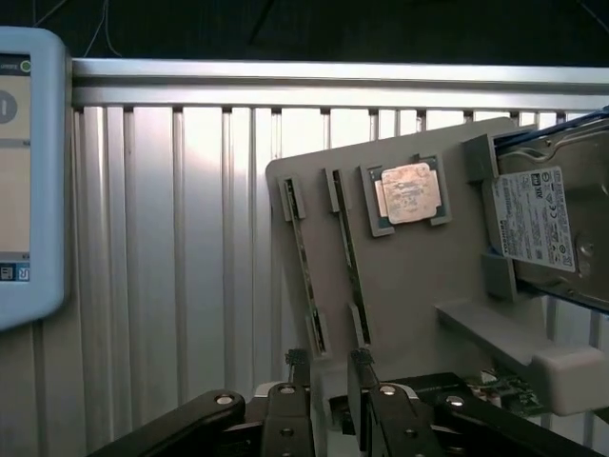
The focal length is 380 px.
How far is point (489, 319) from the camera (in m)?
0.262
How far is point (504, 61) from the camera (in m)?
1.128
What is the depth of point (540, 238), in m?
0.237
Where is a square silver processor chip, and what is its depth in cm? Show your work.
Pixel: (411, 189)
Endpoints: (406, 165), (416, 220)
Size in the image = √((416 − 406)² + (220 − 165)²) = 56 px
Physical size ≈ 4.4 cm
Distance from the camera = focal length × physical size / size in the image = 380 × 4.4 / 56 = 29.9 cm
